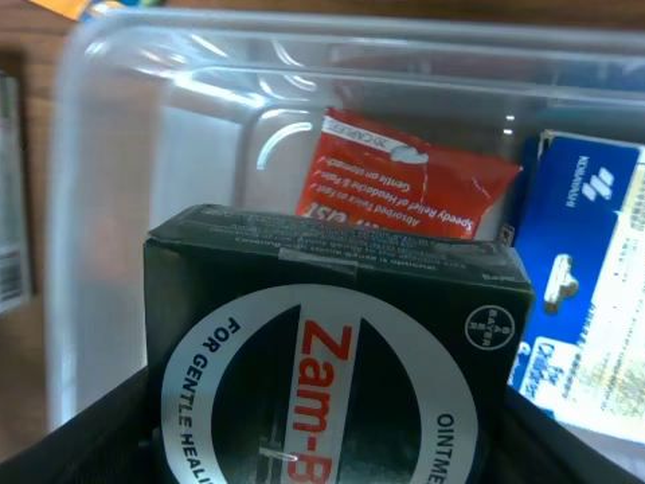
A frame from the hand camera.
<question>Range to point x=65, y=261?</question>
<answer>Estimated at 11.5 centimetres.</answer>
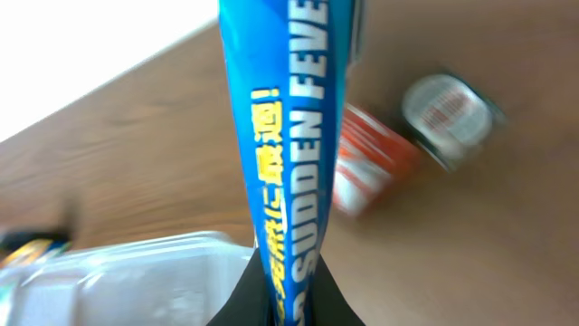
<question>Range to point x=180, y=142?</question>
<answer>Estimated at 41.7 centimetres.</answer>
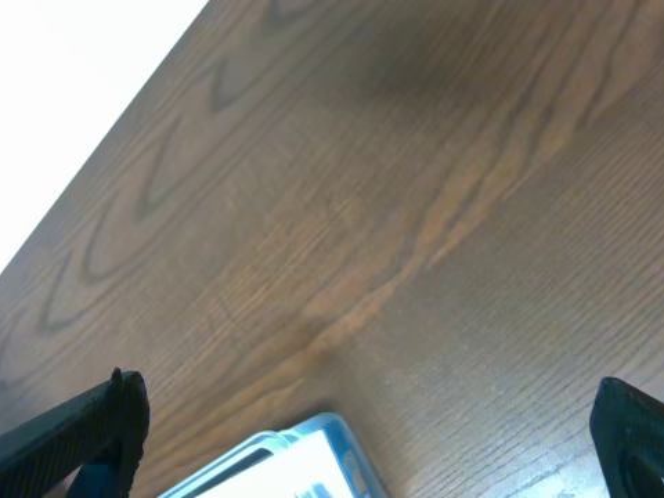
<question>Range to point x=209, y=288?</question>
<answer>Estimated at 43.4 centimetres.</answer>
